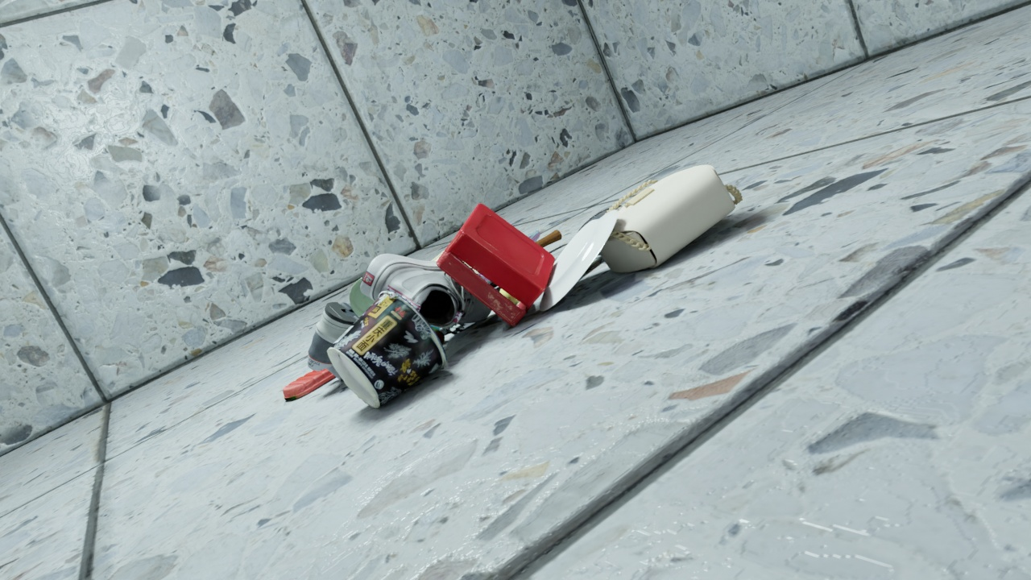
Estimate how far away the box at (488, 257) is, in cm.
112.5
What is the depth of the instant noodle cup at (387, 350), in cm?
100.4
